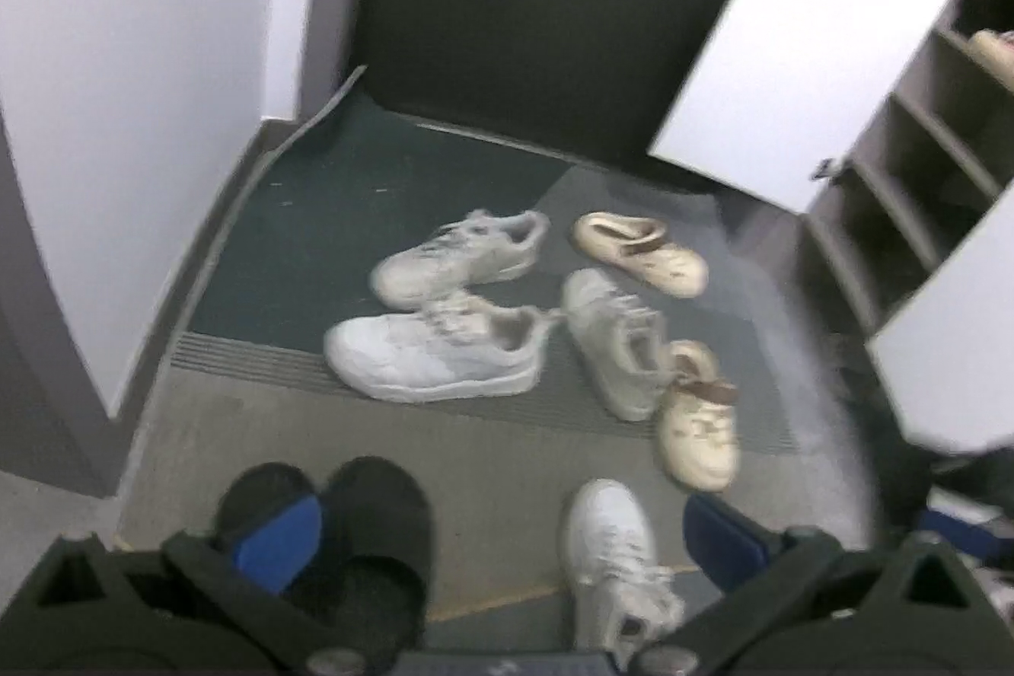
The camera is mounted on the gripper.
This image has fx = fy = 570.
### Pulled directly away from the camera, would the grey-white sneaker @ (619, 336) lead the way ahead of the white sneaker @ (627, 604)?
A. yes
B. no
A. yes

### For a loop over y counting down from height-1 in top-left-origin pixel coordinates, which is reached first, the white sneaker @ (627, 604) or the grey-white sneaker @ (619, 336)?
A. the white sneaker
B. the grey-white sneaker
A. the white sneaker

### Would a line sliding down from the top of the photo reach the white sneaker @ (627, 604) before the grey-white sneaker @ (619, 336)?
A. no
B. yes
A. no

